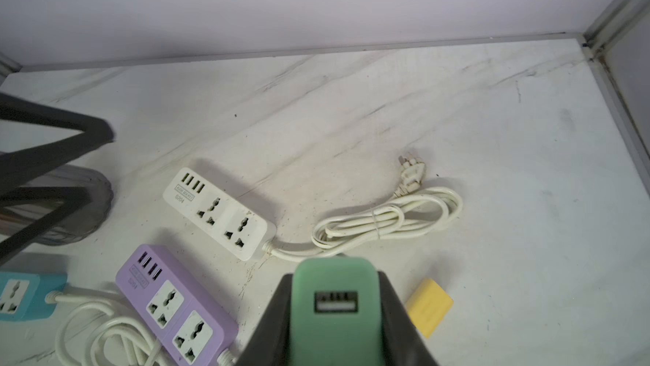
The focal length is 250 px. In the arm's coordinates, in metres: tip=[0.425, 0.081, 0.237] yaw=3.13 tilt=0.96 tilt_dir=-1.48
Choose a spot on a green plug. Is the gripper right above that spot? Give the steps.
Green plug: at (336, 315)
Spot straight below the gripper: (334, 288)
Gap right in the image ≈ 0.004 m
Gap up in the image ≈ -0.007 m
Image right, in the arm's axes = (cos(yaw), sin(yaw)) = (cos(3.13), sin(3.13)) = (-1.000, 0.012)
Image up, in the arm's axes = (-sin(yaw), cos(yaw)) = (-0.012, -1.000)
Move = gap right · image right + gap up · image up = 0.004 · (-1.000, 0.012) + (-0.007) · (-0.012, -1.000) = (-0.004, 0.007) m
Target = tip + move = (0.425, 0.081) + (-0.004, 0.007) = (0.421, 0.088) m
Distance to move = √((-0.004)² + 0.007²) = 0.008 m
Lined up (within 0.02 m)? 0.008 < 0.02, so yes
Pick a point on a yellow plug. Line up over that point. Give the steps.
Yellow plug: at (428, 306)
Spot straight below the gripper: (334, 288)
Gap right in the image ≈ 0.066 m
Gap up in the image ≈ -0.012 m
Image right, in the arm's axes = (cos(yaw), sin(yaw)) = (cos(3.13), sin(3.13)) = (-1.000, 0.012)
Image up, in the arm's axes = (-sin(yaw), cos(yaw)) = (-0.012, -1.000)
Move = gap right · image right + gap up · image up = 0.066 · (-1.000, 0.012) + (-0.012) · (-0.012, -1.000) = (-0.066, 0.013) m
Target = tip + move = (0.425, 0.081) + (-0.066, 0.013) = (0.359, 0.094) m
Distance to move = √((-0.066)² + 0.013²) = 0.067 m
Lined up to begin with (within 0.02 m)? 0.067 ≥ 0.02, so no
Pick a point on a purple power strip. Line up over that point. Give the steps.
Purple power strip: at (175, 312)
Spot straight below the gripper: (334, 288)
Gap right in the image ≈ -0.205 m
Gap up in the image ≈ -0.022 m
Image right, in the arm's axes = (cos(yaw), sin(yaw)) = (cos(3.13), sin(3.13)) = (-1.000, 0.012)
Image up, in the arm's axes = (-sin(yaw), cos(yaw)) = (-0.012, -1.000)
Move = gap right · image right + gap up · image up = -0.205 · (-1.000, 0.012) + (-0.022) · (-0.012, -1.000) = (0.205, 0.020) m
Target = tip + move = (0.425, 0.081) + (0.205, 0.020) = (0.630, 0.101) m
Distance to move = √(0.205² + 0.020²) = 0.206 m
Lined up to begin with (within 0.02 m)? 0.206 ≥ 0.02, so no
